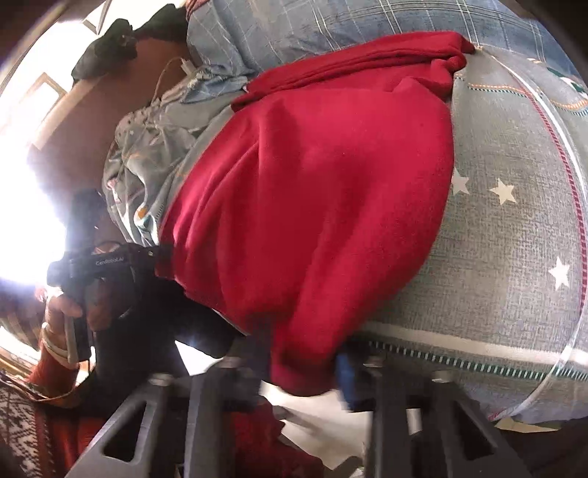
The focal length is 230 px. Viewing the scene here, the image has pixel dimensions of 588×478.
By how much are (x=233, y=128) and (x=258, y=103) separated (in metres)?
0.06

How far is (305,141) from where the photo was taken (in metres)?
0.15

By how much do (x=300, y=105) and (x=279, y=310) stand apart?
17.2 cm

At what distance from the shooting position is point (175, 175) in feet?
1.09

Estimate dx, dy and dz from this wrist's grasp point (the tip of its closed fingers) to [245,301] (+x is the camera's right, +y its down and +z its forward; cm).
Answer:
(-3.2, -0.9, 1.0)

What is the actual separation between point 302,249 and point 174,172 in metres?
0.33

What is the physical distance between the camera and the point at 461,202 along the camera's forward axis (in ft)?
0.28

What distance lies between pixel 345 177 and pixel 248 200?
0.272 ft

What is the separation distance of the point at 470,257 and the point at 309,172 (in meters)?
0.10

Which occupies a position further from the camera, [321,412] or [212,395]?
[321,412]

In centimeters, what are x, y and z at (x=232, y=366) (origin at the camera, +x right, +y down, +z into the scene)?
(-2.3, 4.1, 7.7)

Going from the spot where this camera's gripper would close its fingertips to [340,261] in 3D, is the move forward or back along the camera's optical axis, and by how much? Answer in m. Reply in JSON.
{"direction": "back", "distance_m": 0.024}

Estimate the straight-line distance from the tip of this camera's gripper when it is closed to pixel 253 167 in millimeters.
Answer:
132

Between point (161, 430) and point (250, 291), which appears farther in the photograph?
point (250, 291)

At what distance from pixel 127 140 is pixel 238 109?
29.0 cm

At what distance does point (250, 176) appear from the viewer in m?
0.18

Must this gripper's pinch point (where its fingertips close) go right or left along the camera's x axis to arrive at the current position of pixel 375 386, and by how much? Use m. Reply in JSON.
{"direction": "right", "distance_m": 0.027}

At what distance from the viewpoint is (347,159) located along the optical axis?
11.9 centimetres

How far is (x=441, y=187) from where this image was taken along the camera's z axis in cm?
7.9

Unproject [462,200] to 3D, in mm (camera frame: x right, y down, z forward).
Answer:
(83, -29, 86)

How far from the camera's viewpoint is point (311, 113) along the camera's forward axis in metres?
0.15

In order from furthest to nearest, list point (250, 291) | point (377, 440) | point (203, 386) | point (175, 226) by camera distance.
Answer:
point (175, 226) > point (250, 291) > point (203, 386) > point (377, 440)

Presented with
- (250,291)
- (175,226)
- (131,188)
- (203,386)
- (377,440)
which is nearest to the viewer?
(377,440)

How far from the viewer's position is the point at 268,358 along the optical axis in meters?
0.09

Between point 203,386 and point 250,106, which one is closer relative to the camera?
point 203,386

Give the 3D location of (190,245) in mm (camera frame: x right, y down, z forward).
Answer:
(-96, -12, 196)

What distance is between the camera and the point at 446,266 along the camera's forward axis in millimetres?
86
